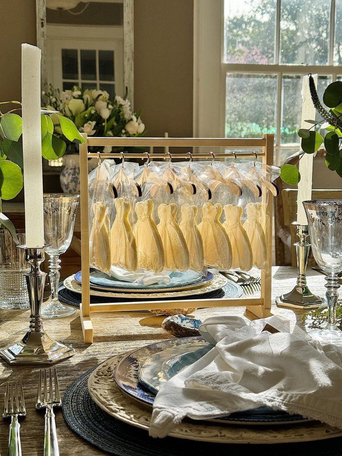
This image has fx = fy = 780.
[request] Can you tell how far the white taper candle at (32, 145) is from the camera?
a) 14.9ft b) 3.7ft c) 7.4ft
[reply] b)
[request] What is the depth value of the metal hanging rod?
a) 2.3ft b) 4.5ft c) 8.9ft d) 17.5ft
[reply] b)
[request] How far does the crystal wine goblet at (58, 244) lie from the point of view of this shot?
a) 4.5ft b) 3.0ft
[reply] a)
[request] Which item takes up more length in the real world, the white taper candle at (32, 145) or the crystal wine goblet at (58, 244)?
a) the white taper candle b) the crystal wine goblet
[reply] a)
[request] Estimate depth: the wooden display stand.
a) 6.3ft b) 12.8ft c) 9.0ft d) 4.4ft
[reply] d)
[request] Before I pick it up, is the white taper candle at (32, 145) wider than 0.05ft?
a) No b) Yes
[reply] b)
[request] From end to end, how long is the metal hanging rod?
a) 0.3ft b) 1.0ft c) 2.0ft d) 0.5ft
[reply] b)
